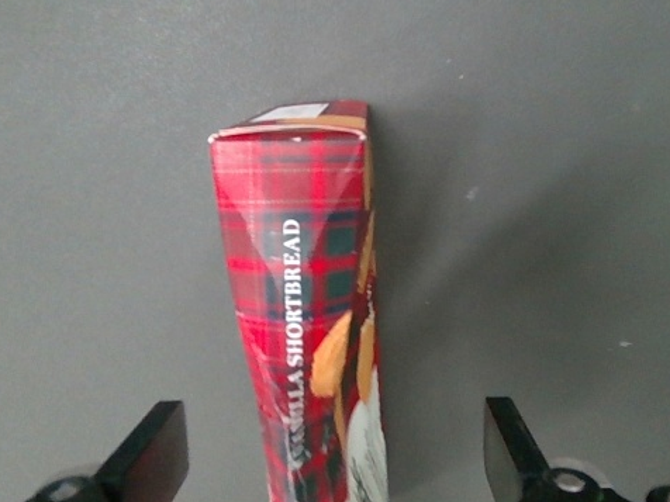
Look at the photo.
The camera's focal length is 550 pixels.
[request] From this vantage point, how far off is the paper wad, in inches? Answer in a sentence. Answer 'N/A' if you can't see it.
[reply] N/A
